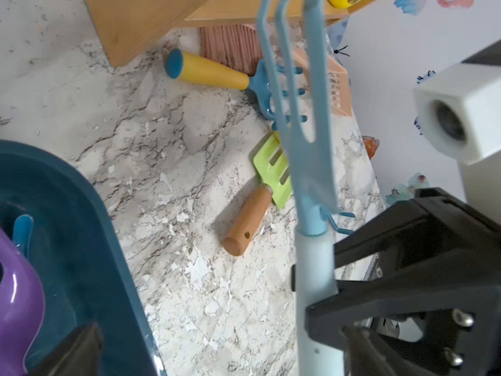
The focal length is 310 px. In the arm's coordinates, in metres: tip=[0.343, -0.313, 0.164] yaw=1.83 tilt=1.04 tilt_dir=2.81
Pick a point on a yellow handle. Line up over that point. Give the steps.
Yellow handle: at (187, 67)
Spot straight below the gripper: (66, 311)
Gap right in the image ~ 0.066 m
Gap up in the image ~ 0.186 m
Image right, in the arm's axes = (cos(yaw), sin(yaw)) = (cos(1.83), sin(1.83)) = (-0.256, 0.967)
Image up, in the arm's axes = (-sin(yaw), cos(yaw)) = (-0.967, -0.256)
Move = gap right * image right + gap up * image up = 0.066 * (-0.256, 0.967) + 0.186 * (-0.967, -0.256) = (-0.197, 0.016) m
Target = tip + move = (0.343, -0.313) + (-0.197, 0.016) = (0.146, -0.297) m
Length of the move = sqrt((-0.197)**2 + 0.016**2) = 0.198 m
Lined up before the move (within 0.02 m)? 0.198 >= 0.02, so no
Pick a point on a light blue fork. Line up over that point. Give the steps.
Light blue fork: at (320, 359)
Spot straight below the gripper: (66, 311)
Gap right in the image ~ 0.065 m
Gap up in the image ~ -0.015 m
Image right, in the arm's axes = (cos(yaw), sin(yaw)) = (cos(1.83), sin(1.83)) = (-0.256, 0.967)
Image up, in the arm's axes = (-sin(yaw), cos(yaw)) = (-0.967, -0.256)
Move = gap right * image right + gap up * image up = 0.065 * (-0.256, 0.967) + (-0.015) * (-0.967, -0.256) = (-0.002, 0.067) m
Target = tip + move = (0.343, -0.313) + (-0.002, 0.067) = (0.341, -0.246) m
Length of the move = sqrt((-0.002)**2 + 0.067**2) = 0.067 m
Lined up before the move (within 0.02 m)? 0.067 >= 0.02, so no
